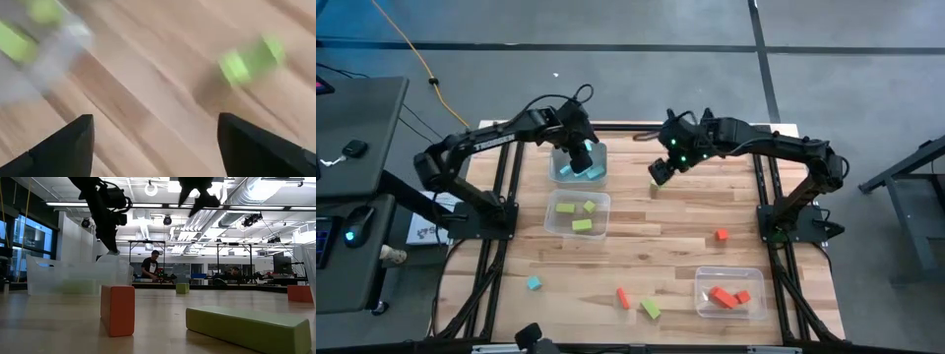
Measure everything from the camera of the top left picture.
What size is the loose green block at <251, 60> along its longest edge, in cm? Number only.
6.4
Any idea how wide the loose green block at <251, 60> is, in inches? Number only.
1.4
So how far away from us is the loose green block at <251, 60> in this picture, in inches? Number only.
12.3
